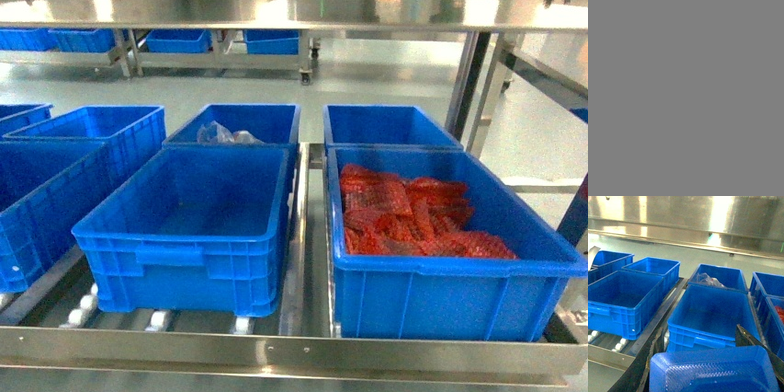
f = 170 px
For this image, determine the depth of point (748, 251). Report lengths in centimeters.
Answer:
31.8cm
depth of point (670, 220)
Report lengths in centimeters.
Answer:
30.9cm
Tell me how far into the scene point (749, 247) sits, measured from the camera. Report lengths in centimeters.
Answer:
30.8cm
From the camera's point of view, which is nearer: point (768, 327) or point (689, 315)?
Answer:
point (768, 327)
